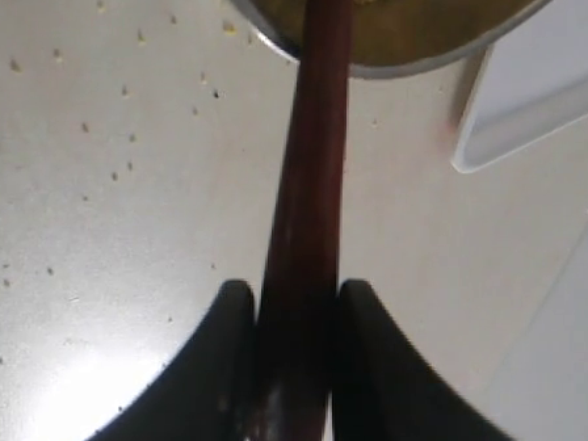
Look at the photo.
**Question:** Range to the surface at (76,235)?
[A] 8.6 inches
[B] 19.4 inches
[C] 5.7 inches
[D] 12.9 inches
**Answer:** A

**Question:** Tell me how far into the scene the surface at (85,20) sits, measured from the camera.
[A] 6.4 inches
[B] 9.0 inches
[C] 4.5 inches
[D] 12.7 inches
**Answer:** A

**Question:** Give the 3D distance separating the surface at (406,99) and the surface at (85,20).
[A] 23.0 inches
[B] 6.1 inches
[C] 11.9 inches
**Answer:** B

